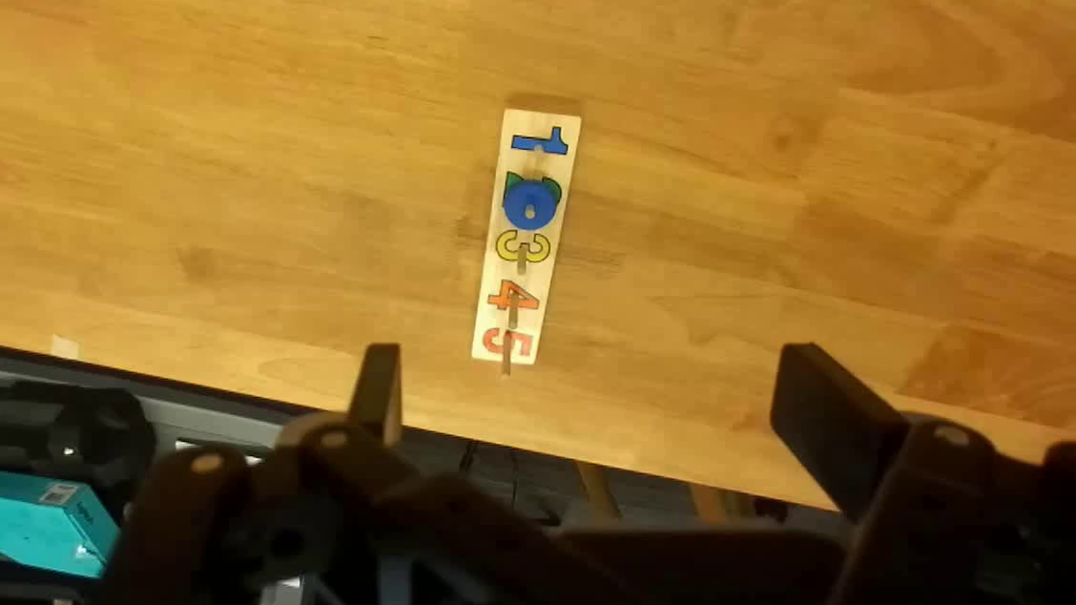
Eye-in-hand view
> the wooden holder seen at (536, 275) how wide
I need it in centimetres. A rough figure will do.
5 cm, roughly.
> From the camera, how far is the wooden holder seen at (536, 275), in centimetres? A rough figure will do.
Around 55 cm.
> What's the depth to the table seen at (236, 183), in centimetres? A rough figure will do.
53 cm or so.
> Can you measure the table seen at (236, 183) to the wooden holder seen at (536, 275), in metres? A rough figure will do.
I get 0.24 m.
